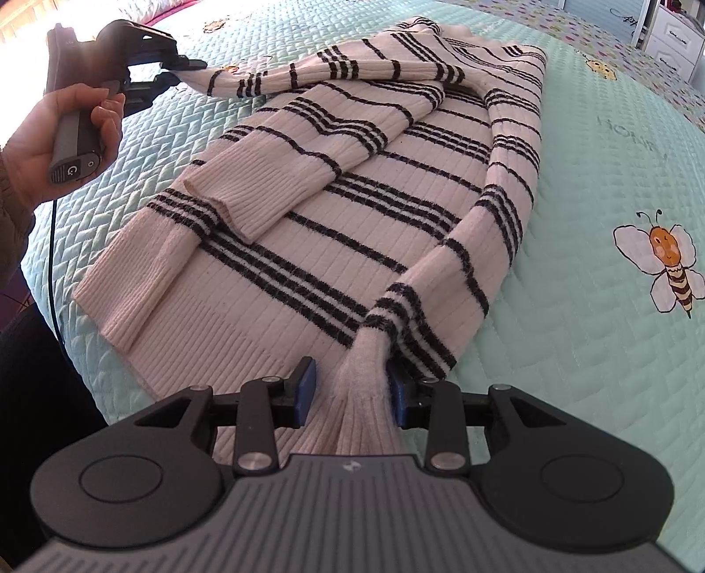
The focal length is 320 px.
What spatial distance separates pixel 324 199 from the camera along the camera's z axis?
219mm

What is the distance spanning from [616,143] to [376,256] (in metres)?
0.36

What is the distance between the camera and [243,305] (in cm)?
18.1

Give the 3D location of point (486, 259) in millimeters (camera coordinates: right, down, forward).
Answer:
(74, -16, 171)

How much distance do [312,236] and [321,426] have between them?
115mm

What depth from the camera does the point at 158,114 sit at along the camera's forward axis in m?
0.33

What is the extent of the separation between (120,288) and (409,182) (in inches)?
8.45

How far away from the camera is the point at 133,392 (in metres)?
0.17

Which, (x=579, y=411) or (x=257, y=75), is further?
(x=257, y=75)

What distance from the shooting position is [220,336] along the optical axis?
0.567 ft

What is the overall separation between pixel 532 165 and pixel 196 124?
33.2 cm

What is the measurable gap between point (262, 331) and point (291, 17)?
0.68m

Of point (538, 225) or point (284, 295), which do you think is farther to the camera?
point (538, 225)

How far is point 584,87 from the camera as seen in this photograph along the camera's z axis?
1.155 ft

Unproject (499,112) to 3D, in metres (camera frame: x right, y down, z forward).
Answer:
(0.133, -0.159, 0.246)

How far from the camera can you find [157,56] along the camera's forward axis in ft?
0.72

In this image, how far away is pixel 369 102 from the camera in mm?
261

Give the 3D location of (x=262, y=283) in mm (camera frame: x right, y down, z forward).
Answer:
(-53, -2, 188)

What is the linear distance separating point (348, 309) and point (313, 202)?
84 mm

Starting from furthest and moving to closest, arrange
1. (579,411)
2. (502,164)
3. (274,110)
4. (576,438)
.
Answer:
(274,110)
(502,164)
(579,411)
(576,438)

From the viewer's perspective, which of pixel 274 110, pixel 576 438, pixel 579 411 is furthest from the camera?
pixel 274 110

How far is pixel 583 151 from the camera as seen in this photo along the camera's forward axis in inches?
10.27
